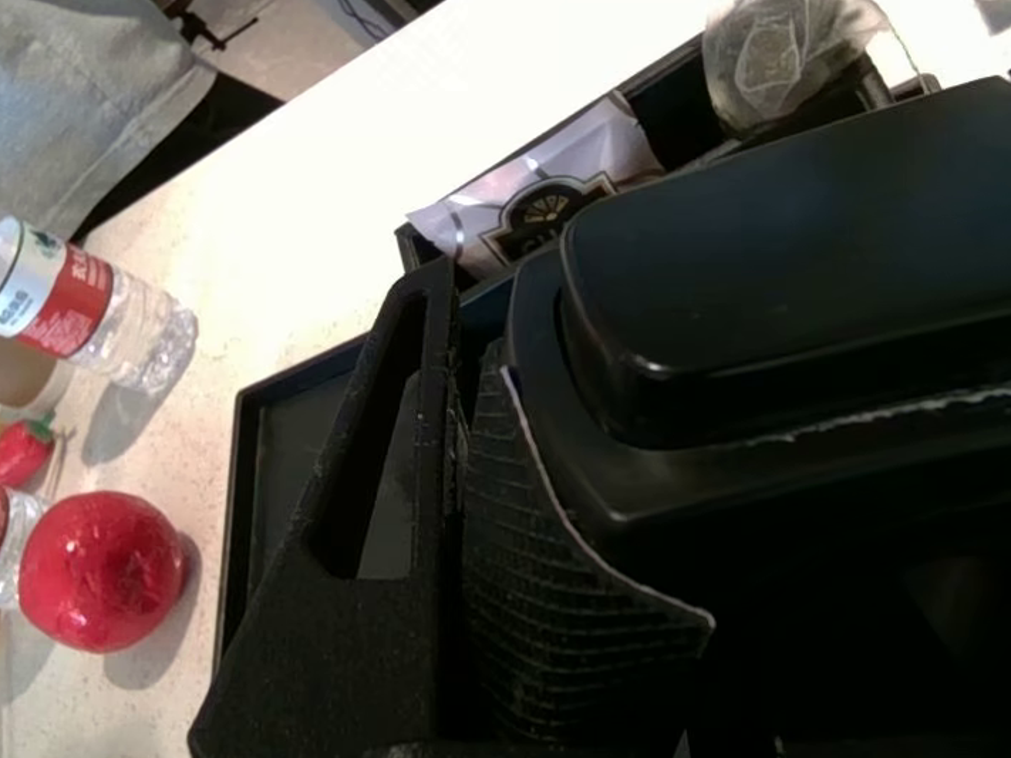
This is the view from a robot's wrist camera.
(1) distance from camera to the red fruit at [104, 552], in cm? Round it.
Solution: 44 cm
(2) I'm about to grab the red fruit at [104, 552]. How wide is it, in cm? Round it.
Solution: 8 cm
